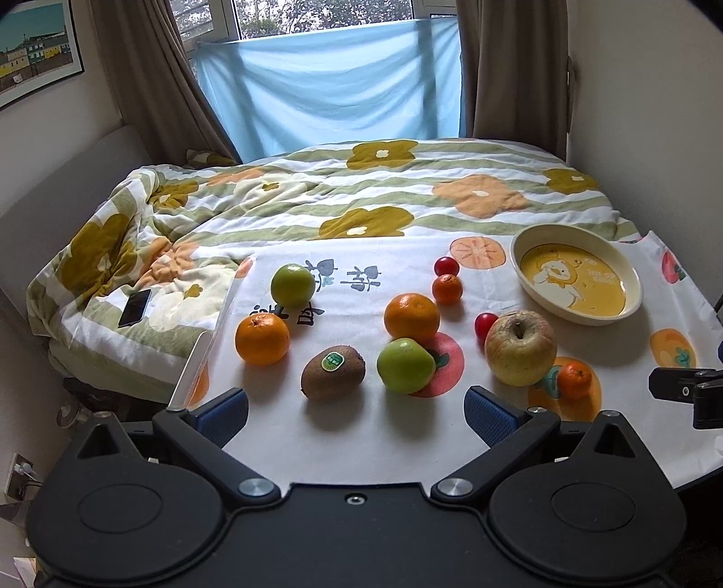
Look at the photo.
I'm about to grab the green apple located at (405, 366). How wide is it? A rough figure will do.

0.05 meters

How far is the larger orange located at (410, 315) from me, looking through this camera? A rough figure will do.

0.33 meters

